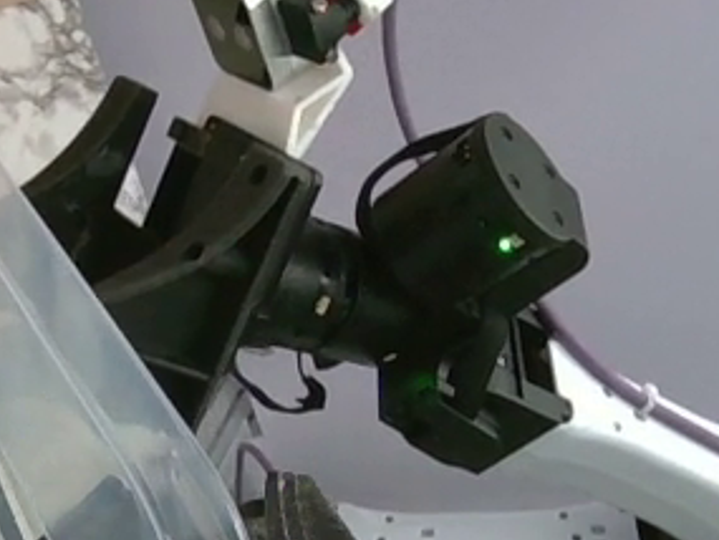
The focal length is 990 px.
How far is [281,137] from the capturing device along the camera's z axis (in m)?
0.36

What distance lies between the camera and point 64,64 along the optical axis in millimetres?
747

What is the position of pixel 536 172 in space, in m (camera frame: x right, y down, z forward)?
(0.067, -0.037, 0.400)

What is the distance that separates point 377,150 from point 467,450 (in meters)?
0.45

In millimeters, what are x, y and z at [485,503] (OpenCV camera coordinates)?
(120, 224, 948)

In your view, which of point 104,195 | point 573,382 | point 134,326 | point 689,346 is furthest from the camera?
point 689,346

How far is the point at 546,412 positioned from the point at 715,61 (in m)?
0.44

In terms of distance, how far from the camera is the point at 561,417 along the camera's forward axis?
1.480 feet

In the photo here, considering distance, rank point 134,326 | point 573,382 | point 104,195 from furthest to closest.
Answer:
1. point 573,382
2. point 104,195
3. point 134,326

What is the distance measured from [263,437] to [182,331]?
65.6 cm

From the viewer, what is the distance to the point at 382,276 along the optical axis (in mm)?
394

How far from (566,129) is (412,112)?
0.399 feet

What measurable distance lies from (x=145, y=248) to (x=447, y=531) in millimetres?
333

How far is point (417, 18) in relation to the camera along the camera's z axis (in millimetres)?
805

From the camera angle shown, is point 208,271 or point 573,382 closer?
point 208,271

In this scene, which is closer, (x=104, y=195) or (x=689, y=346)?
(x=104, y=195)

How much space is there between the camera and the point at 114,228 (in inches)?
15.11

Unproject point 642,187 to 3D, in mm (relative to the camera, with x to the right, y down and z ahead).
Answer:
(222, -63, 825)

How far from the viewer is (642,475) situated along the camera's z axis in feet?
1.66

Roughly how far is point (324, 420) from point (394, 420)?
0.53 metres

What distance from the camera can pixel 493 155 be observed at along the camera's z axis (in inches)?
14.69

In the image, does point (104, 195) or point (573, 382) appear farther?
point (573, 382)

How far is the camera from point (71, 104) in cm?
74.2
